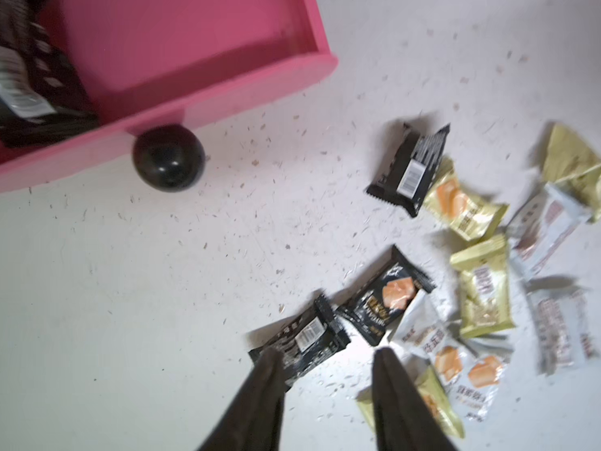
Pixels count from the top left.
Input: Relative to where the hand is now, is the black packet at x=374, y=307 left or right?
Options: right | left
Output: right
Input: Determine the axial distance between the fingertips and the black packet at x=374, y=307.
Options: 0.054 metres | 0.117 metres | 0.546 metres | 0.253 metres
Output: 0.117 metres
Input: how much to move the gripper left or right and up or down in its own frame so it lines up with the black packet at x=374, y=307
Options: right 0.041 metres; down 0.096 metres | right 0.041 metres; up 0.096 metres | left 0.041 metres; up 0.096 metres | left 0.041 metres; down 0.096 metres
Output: right 0.041 metres; down 0.096 metres
